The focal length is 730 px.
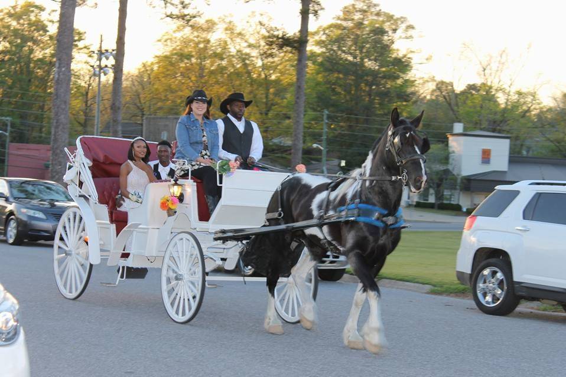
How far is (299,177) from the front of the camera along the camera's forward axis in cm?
833

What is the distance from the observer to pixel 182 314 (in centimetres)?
829

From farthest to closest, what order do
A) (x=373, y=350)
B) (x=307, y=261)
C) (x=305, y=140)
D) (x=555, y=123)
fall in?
(x=555, y=123) > (x=305, y=140) > (x=307, y=261) > (x=373, y=350)

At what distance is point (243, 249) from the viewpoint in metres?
8.45

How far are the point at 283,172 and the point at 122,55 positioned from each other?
1728 cm

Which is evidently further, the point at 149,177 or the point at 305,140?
the point at 305,140

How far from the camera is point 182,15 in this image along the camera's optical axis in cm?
2406

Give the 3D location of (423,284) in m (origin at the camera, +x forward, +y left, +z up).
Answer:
(13.23, -2.53, -1.73)

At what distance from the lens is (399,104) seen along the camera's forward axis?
66.4 m

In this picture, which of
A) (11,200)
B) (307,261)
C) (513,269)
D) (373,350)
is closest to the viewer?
(373,350)

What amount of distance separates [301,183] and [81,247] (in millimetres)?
3526

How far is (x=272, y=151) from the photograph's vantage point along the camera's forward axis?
65.4m

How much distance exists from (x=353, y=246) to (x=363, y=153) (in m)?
60.5

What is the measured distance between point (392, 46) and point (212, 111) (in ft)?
57.8

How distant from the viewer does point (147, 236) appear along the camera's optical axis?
9281 millimetres

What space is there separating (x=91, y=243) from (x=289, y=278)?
8.79 feet

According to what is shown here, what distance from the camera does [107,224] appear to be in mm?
10070

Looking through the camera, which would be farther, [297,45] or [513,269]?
[297,45]

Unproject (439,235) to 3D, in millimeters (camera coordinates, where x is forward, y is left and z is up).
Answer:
(31969, -6849, -2064)

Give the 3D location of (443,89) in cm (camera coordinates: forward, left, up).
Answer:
(7875, -1725, 1068)

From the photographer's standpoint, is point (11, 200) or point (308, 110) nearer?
point (11, 200)

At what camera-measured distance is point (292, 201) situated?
27.0 ft

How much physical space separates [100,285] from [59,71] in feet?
42.8
